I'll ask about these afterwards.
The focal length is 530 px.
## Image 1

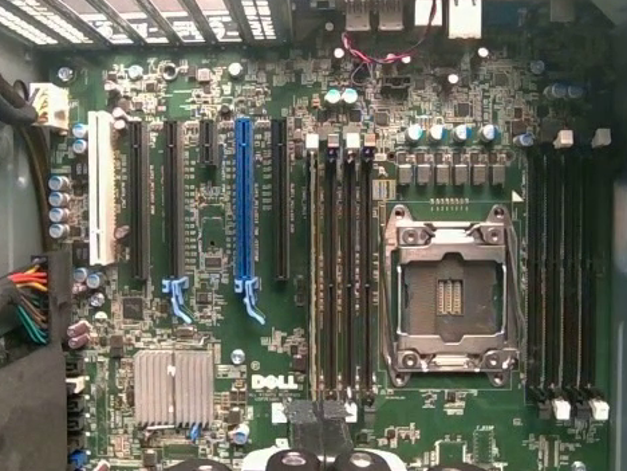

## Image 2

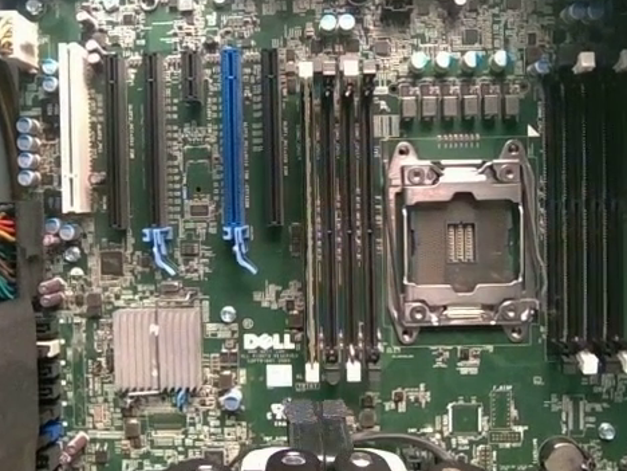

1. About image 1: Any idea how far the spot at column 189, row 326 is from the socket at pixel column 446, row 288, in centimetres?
15.1 centimeters
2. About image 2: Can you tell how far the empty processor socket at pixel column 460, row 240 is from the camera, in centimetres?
27.8 centimeters
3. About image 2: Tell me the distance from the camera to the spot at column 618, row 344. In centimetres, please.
27.5 centimeters
